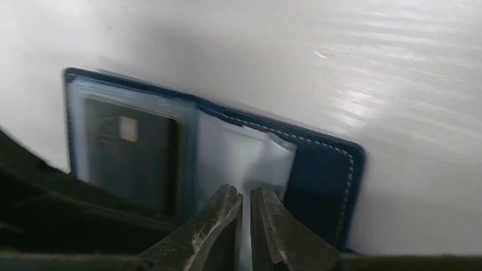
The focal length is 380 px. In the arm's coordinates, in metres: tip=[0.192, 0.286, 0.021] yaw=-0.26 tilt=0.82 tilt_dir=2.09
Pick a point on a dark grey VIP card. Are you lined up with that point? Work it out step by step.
Dark grey VIP card: at (134, 135)
Spot straight below the gripper: (265, 183)
Gap right in the picture ≈ -0.065 m
Gap up in the picture ≈ 0.013 m
Picture right, in the arm's axes = (cos(yaw), sin(yaw)) = (cos(-0.26), sin(-0.26)) = (0.966, -0.257)
Picture up, in the arm's axes = (-sin(yaw), cos(yaw)) = (0.257, 0.966)
Move = gap right * picture right + gap up * picture up = -0.065 * (0.966, -0.257) + 0.013 * (0.257, 0.966) = (-0.059, 0.029) m
Target = tip + move = (0.192, 0.286) + (-0.059, 0.029) = (0.133, 0.315) m
Distance to move = sqrt((-0.059)^2 + 0.029^2) = 0.066 m
Lined up (within 0.02 m)? 0.066 >= 0.02, so no
